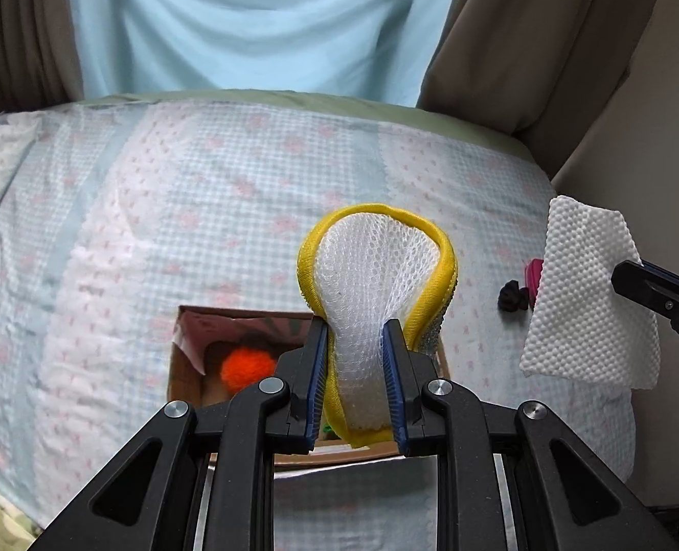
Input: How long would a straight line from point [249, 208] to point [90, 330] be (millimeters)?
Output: about 353mm
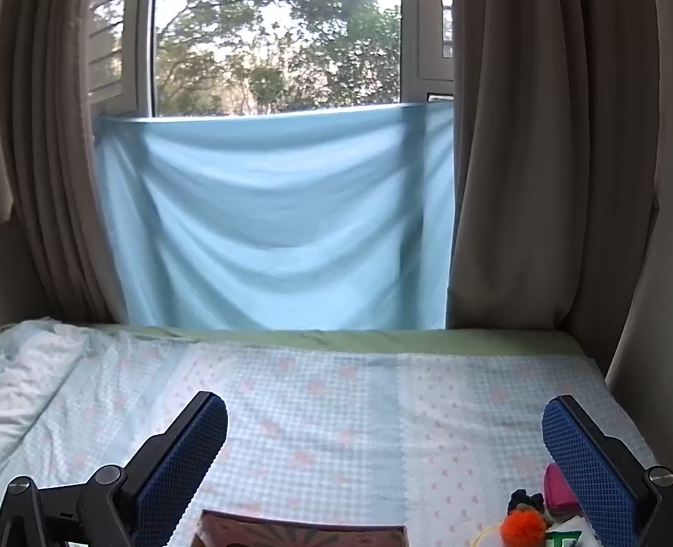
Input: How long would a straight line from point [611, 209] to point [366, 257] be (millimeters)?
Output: about 767mm
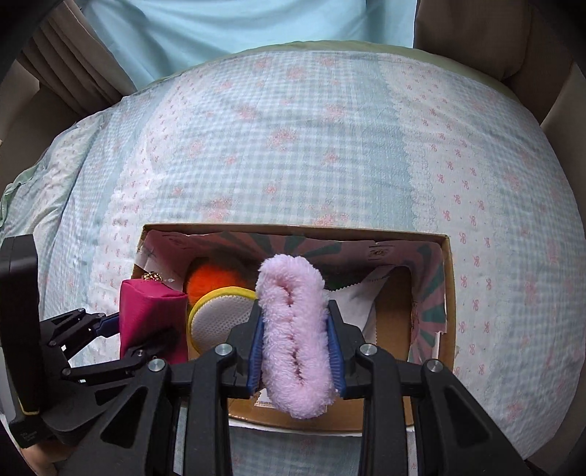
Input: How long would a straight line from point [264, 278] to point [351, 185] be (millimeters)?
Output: about 234mm
